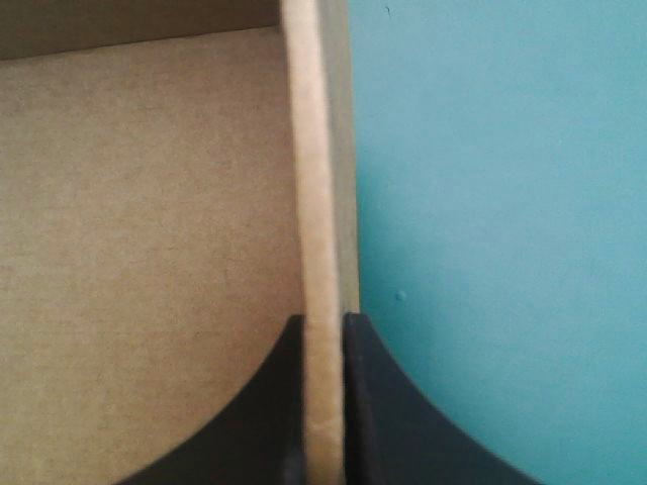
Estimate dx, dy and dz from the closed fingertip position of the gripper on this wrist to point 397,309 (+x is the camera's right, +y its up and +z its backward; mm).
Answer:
(41, -19, -161)

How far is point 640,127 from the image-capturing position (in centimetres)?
28.0

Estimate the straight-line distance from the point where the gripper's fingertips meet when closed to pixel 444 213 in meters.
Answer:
0.181

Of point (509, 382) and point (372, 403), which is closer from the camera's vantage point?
point (372, 403)

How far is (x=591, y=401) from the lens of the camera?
0.869 ft

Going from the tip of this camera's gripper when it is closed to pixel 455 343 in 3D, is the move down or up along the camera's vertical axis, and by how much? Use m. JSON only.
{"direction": "down", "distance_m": 0.036}

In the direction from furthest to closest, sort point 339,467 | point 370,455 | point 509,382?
point 509,382 > point 339,467 > point 370,455

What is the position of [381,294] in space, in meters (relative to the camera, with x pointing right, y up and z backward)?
(0.034, -0.043, -0.286)

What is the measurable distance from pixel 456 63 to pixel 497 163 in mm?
65

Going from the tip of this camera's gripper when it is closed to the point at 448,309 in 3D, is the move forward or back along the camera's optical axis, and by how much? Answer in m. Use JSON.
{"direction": "forward", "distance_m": 0.157}

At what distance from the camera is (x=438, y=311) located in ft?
0.920

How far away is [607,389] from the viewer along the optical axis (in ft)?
0.869

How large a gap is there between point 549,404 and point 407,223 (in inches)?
4.76

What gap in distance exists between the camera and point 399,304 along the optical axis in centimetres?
28.3

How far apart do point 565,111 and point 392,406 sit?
25.8 centimetres

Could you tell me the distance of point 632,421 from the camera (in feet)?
0.859

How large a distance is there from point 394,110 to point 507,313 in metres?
0.132

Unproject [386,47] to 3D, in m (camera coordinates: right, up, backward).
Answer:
(0.039, 0.103, -0.303)

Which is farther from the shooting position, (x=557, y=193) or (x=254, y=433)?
(x=557, y=193)

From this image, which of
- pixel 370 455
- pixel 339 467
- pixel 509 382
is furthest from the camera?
pixel 509 382

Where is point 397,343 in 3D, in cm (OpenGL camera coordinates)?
(4.2, -7.0, -28.1)

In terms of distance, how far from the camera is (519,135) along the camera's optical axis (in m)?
0.287

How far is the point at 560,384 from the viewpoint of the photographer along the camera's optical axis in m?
0.268

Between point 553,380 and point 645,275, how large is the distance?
0.075m

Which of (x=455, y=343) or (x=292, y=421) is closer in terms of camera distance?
(x=292, y=421)

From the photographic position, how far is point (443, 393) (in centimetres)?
27.5

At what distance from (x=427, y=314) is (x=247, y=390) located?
211 millimetres
